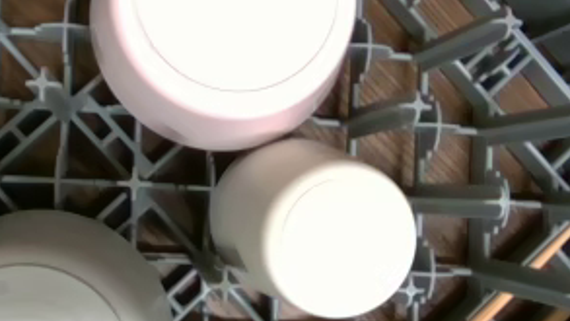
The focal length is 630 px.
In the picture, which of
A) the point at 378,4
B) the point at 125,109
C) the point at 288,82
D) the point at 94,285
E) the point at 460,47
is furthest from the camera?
the point at 378,4

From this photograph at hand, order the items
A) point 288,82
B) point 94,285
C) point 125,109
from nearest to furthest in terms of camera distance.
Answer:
point 94,285, point 288,82, point 125,109

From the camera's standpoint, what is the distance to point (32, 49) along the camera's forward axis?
30.6 cm

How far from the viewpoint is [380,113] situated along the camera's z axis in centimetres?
28.5

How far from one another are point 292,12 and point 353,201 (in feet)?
0.254

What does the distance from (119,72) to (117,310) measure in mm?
97

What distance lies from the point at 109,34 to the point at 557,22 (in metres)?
0.226

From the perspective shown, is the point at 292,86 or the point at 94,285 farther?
the point at 292,86

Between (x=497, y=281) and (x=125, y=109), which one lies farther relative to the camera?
(x=497, y=281)

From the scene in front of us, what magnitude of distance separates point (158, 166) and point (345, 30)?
0.383 ft

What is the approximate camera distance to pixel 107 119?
30.8 cm

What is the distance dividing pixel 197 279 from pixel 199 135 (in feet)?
0.286

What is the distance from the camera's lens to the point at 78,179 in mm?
299

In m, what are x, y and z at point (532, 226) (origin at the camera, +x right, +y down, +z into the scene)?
(0.132, 0.036, 0.366)

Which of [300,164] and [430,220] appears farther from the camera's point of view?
[430,220]

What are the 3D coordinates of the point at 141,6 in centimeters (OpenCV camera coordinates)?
(-5.5, -5.9, 23.8)

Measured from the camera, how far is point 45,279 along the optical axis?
0.224 m

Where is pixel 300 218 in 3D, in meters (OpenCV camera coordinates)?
(0.005, 0.021, 0.225)

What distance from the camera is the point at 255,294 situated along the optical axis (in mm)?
325

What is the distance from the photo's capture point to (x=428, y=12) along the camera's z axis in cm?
35.6

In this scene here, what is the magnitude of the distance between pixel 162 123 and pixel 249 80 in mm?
46

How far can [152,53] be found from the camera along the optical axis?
9.44 inches

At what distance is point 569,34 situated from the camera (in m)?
0.339
